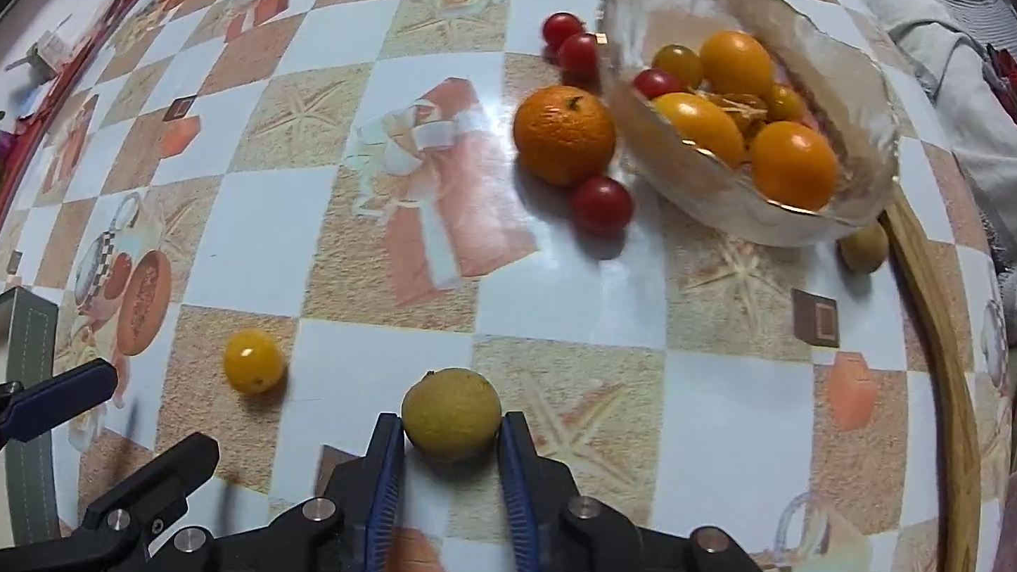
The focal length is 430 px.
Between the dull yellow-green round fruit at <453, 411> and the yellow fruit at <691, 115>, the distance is 11.6 cm.
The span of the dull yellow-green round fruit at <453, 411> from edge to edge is 2.7 cm.
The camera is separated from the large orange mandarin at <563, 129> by 12.4 cm.
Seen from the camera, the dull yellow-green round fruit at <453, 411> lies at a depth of 11.0 cm.
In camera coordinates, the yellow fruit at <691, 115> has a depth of 11.0 cm.
